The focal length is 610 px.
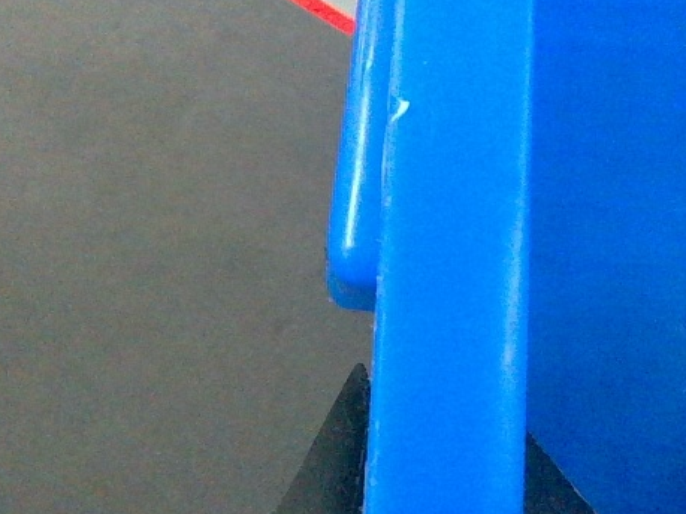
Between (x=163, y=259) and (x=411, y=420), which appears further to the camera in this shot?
(x=163, y=259)

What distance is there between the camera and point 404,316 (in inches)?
2.54

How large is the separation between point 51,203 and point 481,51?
1.571 ft

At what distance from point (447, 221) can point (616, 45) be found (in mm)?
210

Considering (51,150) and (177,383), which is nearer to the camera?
(177,383)

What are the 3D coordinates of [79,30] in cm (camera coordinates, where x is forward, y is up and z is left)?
(63.9, 23.9, 27.7)

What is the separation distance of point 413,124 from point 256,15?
649 mm

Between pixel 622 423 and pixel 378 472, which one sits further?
pixel 622 423

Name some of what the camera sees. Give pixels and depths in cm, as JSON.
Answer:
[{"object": "dark grey floor mat", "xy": [88, 263], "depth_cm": 43.9}]

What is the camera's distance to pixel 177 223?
466 millimetres

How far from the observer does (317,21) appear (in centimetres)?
65.1

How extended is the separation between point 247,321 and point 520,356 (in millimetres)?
353

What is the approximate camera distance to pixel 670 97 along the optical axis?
225mm

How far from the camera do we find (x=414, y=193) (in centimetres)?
6.6

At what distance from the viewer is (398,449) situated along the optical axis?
2.47 inches

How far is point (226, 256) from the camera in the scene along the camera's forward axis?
1.459ft

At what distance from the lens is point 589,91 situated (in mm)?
233

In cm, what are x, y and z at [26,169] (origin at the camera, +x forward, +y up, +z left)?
(50.5, 7.3, 26.2)
